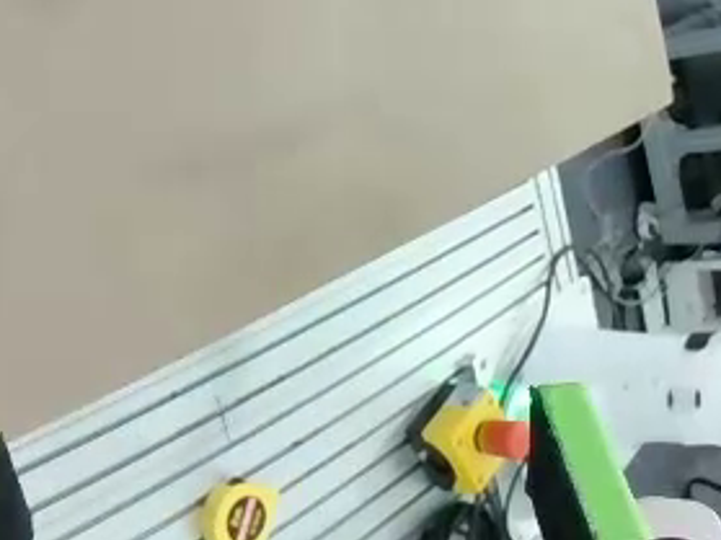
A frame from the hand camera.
* **the spot at pixel (122, 319) depth (cm):** 50.9
* **range to the spot at pixel (704, 259) (cm):** 289.4
* **the spot at pixel (241, 285) distance from viewpoint (cm):** 57.2
* **more remote of the spot at pixel (378, 151) and the spot at pixel (551, 218):** spot at pixel (551, 218)
* **the spot at pixel (215, 370) observed depth (cm):** 73.0
